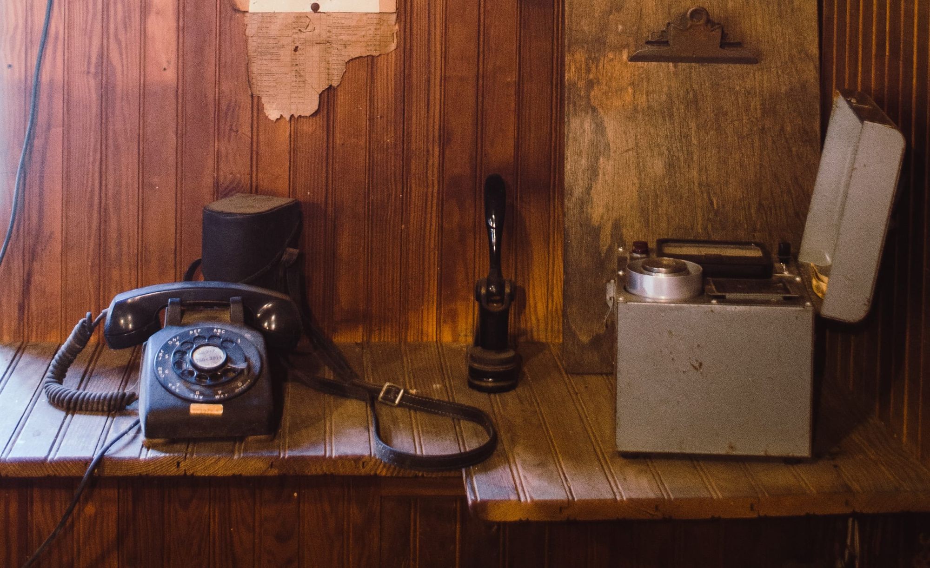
The gray metal box @ (756, 339) lies at roughly 5.0 ft from the camera.
The vector from the rotary phone @ (190, 358) to the torn paper on wall @ (308, 53) has a length of 1.6 ft.
The rotary phone is at a depth of 5.3 ft.
The depth of the torn paper on wall @ (308, 53) is 6.1 ft.
The hinged metal lid is at a depth of 5.0 ft.
The z-distance from the camera to the surface at (278, 463) is 5.1 ft.
The depth of the surface at (546, 458) is 5.2 ft.
Between the surface at (704, 298) and the surface at (793, 42), the one lying at greater depth is the surface at (793, 42).
